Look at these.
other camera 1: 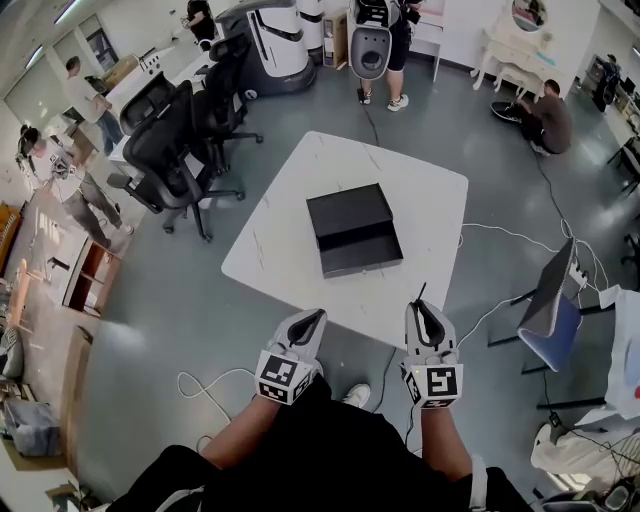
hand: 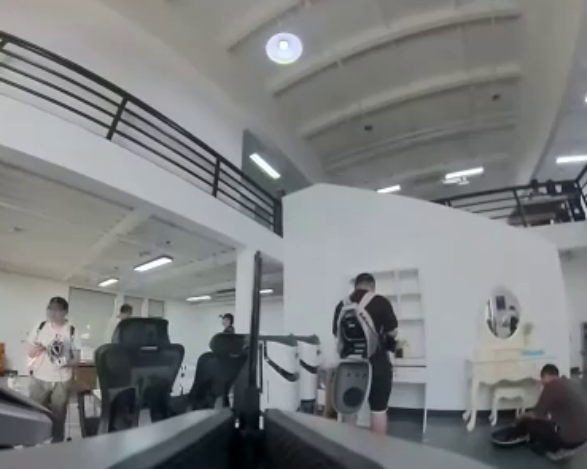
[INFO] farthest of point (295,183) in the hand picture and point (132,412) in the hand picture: Point (295,183) in the hand picture.
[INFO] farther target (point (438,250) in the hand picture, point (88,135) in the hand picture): Point (438,250) in the hand picture.
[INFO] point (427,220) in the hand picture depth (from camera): 10.4 ft.
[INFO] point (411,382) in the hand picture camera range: 7.6 ft.
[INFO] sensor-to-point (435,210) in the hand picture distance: 10.4 ft.
